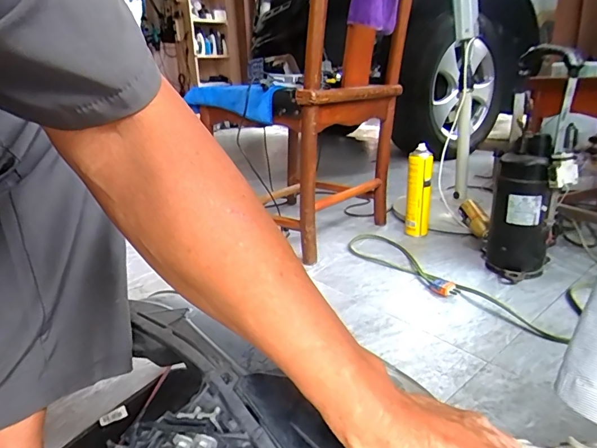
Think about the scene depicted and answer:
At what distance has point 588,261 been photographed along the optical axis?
0.976 metres

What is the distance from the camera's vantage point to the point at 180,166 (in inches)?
9.86

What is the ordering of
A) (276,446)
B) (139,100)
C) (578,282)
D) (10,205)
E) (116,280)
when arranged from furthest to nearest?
(578,282) → (116,280) → (10,205) → (276,446) → (139,100)

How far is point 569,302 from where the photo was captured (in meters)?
0.830

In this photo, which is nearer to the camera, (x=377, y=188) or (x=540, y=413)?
(x=540, y=413)

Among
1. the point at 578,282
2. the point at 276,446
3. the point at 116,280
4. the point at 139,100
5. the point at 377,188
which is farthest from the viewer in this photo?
the point at 377,188

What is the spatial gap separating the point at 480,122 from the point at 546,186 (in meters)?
1.402

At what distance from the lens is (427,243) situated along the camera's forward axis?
3.829ft

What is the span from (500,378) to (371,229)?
69.8 centimetres

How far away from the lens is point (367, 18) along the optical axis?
87.5cm

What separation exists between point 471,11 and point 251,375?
1.202 metres

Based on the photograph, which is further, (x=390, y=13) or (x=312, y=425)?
(x=390, y=13)

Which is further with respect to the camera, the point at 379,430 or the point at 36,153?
the point at 36,153

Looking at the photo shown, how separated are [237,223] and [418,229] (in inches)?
39.95

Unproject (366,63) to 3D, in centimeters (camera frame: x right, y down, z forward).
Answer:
(17.0, -39.8, 103.5)

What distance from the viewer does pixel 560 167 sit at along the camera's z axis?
850 millimetres

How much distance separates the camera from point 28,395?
39.9cm

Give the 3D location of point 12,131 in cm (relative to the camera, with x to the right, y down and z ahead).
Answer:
(-24.7, -8.0, 35.9)

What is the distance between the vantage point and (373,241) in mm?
1162

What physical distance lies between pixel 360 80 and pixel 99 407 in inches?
34.20

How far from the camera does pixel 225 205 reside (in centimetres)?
25.6

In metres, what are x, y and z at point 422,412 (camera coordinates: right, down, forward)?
(0.080, 0.121, 0.267)

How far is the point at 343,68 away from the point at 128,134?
84.2cm
